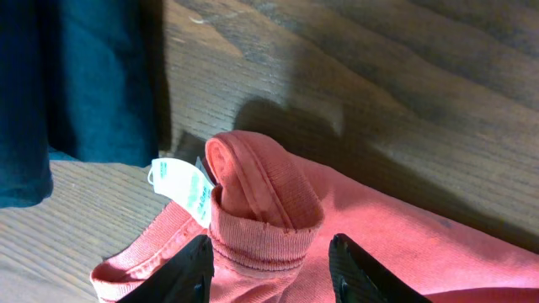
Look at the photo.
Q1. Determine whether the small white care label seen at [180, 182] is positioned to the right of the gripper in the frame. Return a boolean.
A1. false

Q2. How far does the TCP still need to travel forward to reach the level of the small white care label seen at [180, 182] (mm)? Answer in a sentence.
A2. Along the gripper's pointing direction, the small white care label seen at [180, 182] lies ahead of the fingertips by 44 mm.

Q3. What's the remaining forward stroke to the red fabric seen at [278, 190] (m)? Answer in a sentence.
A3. Ignoring sideways offset, the red fabric seen at [278, 190] is ahead of the fingertips along the gripper's axis by 0.014 m.

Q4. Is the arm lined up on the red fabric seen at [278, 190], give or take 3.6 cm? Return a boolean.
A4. true

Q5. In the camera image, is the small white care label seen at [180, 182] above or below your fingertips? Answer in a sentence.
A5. The small white care label seen at [180, 182] appears above the fingertips in the camera image.

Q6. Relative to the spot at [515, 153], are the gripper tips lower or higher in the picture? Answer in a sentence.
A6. In the picture, the gripper tips appear lower than the spot at [515, 153].

